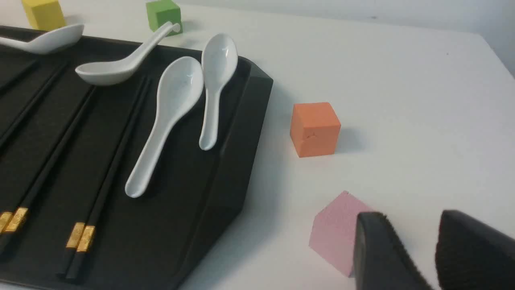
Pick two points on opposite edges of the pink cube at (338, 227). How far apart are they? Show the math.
True size ≈ 5.1 cm
Edge pixels: (327, 262), (350, 193)
Size in the image = √((350 − 327)² + (262 − 193)²) = 73 px
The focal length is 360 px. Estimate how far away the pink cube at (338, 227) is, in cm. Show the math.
Depth = focal length × true size / size in the image = 360 × 5.1 / 73 = 25.2 cm
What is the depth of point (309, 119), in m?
0.324
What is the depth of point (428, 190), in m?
0.312
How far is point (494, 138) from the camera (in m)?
0.365
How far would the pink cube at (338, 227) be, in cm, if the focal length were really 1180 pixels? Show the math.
Depth = focal length × true size / size in the image = 1180 × 5.1 / 73 = 82.4 cm
